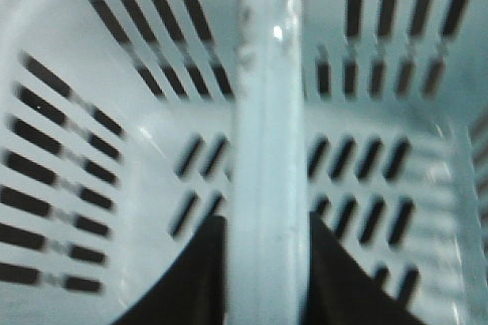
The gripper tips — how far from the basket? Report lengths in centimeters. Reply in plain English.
Estimated at 19.6 cm.
